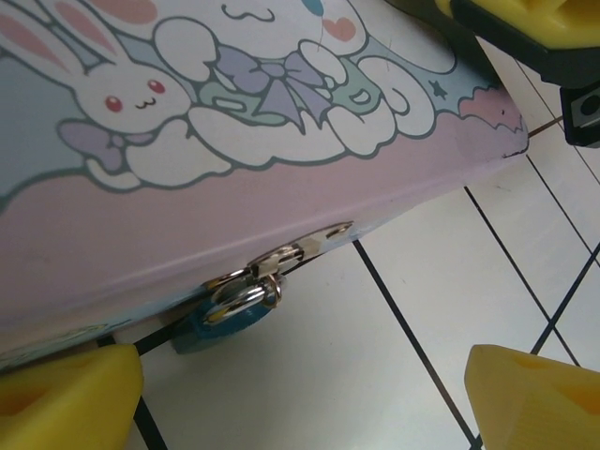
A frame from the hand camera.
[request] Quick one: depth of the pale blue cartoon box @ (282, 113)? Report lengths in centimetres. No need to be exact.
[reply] I'd say 6 centimetres.
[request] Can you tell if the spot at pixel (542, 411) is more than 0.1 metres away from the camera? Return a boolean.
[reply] false
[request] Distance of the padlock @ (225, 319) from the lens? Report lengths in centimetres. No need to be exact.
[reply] It's roughly 10 centimetres from the lens.
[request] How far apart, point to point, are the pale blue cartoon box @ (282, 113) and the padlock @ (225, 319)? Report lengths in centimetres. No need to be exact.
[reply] Straight line: 6 centimetres.
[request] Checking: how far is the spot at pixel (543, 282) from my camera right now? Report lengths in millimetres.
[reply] Depth: 222 millimetres.
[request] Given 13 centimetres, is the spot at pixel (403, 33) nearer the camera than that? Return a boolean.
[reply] true
